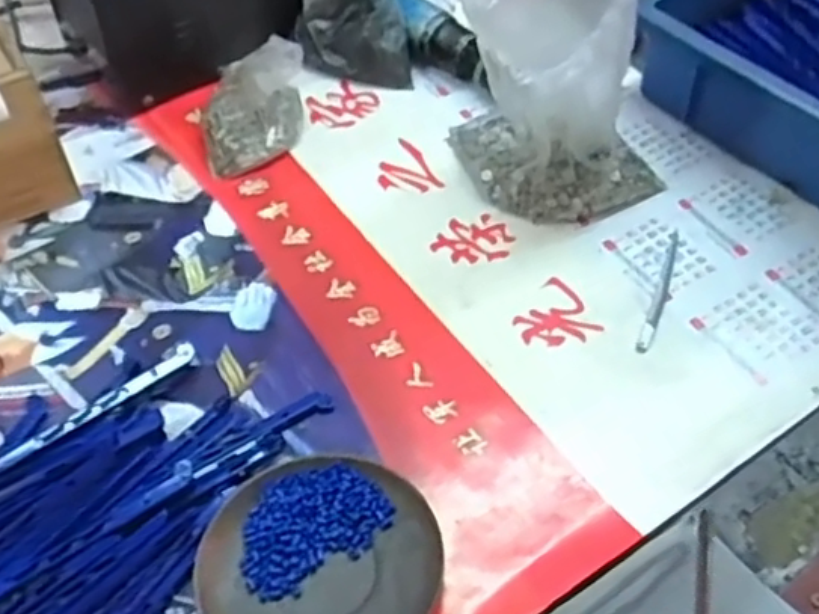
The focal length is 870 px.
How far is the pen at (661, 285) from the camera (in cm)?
55.6
